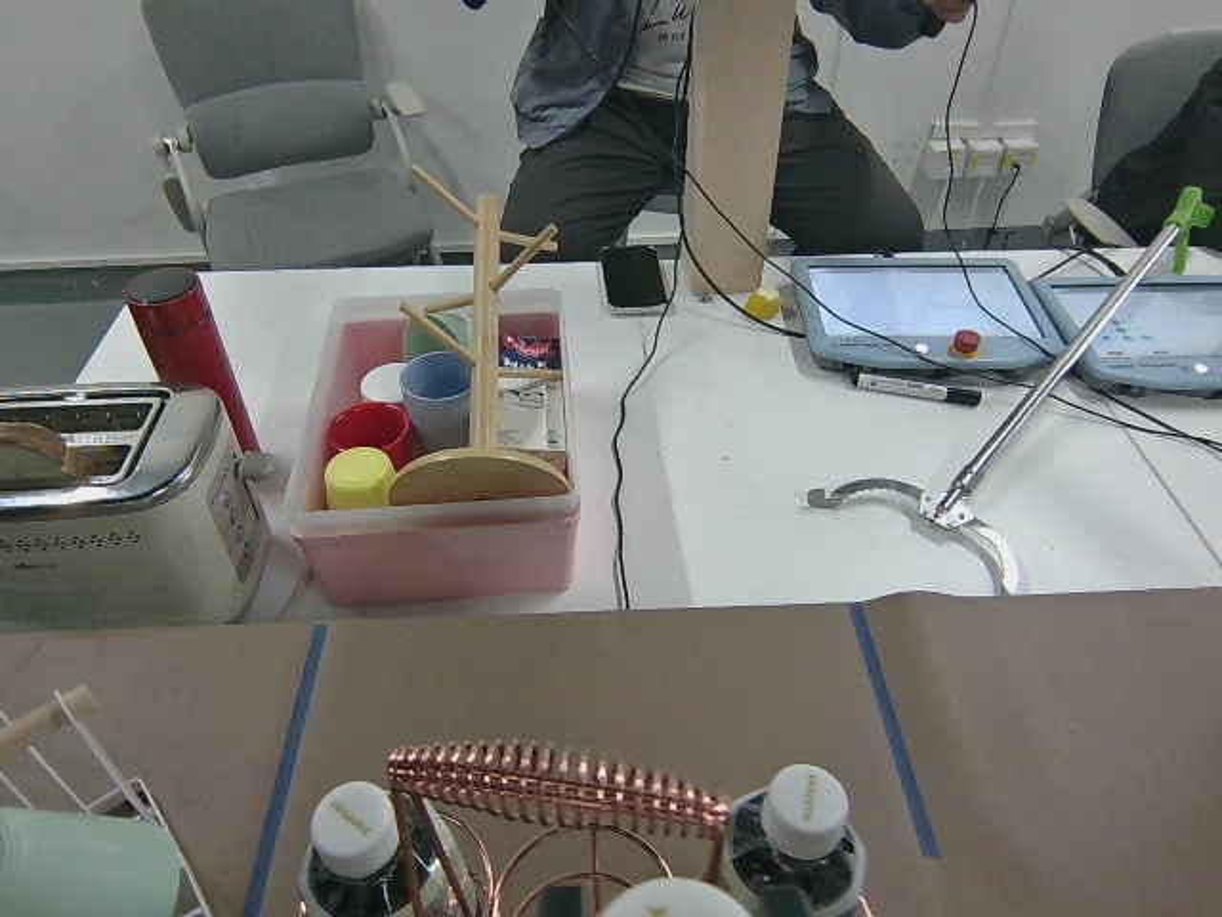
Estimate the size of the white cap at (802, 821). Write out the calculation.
True span ~ 3.4 cm
Edges: (791, 855), (820, 768)
Span in pixels = sqrt((820 - 791)**2 + (855 - 768)**2) = 92 px
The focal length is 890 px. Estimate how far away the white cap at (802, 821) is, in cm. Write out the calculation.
Distance from the camera = focal length * true span / span in pixels = 890 * 3.4 / 92 = 32.9 cm
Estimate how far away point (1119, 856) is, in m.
0.532
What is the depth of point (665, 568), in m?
0.834
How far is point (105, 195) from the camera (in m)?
2.325
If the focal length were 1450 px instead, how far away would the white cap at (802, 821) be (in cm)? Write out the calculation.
Distance from the camera = focal length * true span / span in pixels = 1450 * 3.4 / 92 = 53.6 cm
